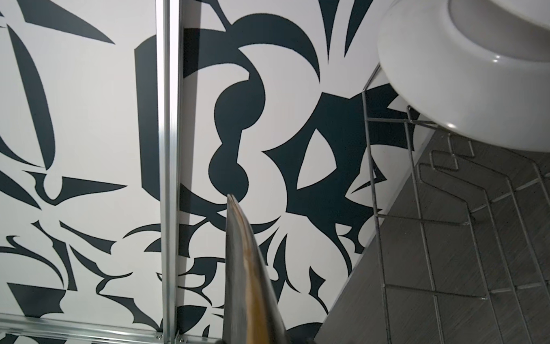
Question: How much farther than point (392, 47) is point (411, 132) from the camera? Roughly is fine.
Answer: 25 cm

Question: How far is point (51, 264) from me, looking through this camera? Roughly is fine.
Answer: 60 cm

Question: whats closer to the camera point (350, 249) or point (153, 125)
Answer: point (153, 125)

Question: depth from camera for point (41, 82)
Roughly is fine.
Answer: 41 cm

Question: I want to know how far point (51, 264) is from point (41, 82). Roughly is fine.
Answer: 41 cm

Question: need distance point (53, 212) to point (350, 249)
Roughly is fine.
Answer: 63 cm

